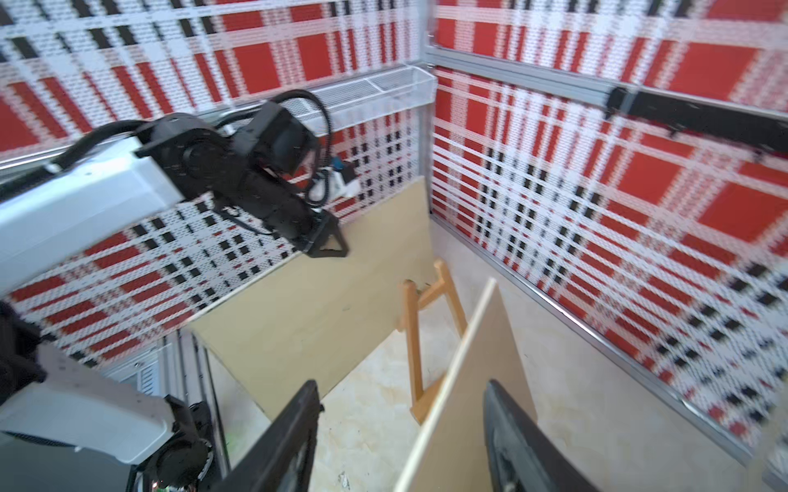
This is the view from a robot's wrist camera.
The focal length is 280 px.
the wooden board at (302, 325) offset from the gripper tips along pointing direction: 0.293 m
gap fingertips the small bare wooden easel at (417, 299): 0.347 m
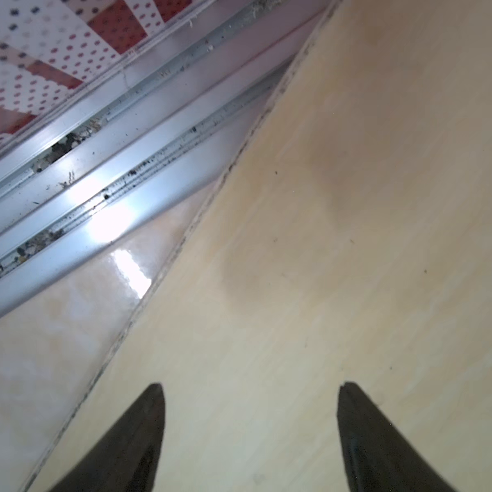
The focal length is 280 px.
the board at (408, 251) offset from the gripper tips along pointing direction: 0.072 m
